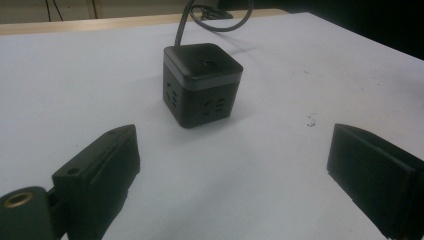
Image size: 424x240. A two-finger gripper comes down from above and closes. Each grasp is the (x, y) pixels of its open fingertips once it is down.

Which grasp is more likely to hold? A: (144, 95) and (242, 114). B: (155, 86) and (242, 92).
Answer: B

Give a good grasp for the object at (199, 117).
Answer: [[157, 75], [243, 93]]

